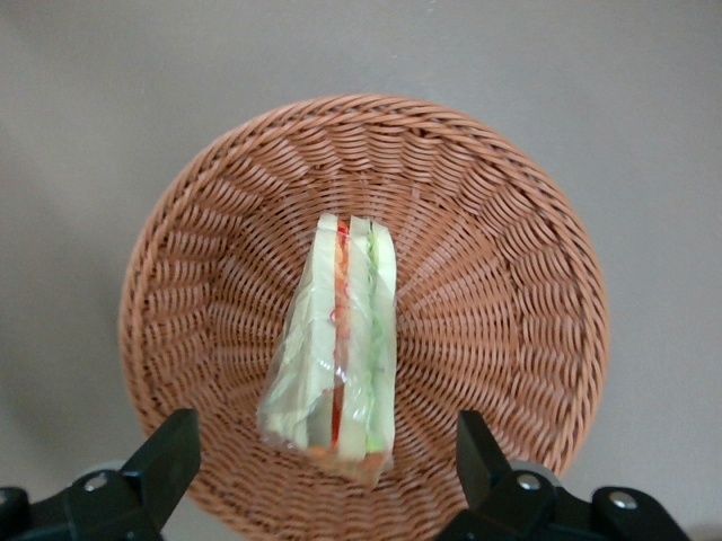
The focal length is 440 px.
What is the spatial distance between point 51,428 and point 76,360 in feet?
0.196

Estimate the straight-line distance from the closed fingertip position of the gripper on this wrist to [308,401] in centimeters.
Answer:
3.4

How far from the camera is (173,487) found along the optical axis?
0.419ft

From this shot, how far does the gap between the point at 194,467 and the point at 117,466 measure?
0.247 m

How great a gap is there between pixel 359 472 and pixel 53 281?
265 mm

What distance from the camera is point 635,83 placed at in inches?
11.24

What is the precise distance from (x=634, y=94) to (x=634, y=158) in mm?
42

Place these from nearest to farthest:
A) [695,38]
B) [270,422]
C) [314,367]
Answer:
[314,367]
[270,422]
[695,38]

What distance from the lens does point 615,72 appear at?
0.286m

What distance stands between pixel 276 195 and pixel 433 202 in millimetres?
105

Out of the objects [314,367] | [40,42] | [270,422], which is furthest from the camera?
[40,42]

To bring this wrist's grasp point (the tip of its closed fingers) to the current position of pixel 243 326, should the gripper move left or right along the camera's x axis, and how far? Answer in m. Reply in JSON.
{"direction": "left", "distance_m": 0.071}

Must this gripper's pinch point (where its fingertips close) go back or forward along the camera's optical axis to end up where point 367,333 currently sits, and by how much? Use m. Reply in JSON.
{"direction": "forward", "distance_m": 0.058}

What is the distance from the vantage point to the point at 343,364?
0.206m

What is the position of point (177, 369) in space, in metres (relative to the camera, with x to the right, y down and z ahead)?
(-0.123, 0.061, 0.288)

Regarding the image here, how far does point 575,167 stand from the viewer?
11.53 inches

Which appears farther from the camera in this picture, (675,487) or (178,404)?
(675,487)

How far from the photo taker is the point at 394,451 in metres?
0.308

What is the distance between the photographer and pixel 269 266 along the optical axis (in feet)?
0.984

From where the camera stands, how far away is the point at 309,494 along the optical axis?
302 millimetres

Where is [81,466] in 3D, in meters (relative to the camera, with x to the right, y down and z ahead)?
(-0.219, 0.147, 0.337)

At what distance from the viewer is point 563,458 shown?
0.858ft

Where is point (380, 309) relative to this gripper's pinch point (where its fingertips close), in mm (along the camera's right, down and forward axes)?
(21, -34, 75)

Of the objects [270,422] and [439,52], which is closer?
[270,422]

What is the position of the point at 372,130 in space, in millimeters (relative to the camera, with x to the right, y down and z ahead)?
(5, -85, 253)

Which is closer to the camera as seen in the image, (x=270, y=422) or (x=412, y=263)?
(x=270, y=422)

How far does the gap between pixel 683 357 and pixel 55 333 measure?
0.455 metres
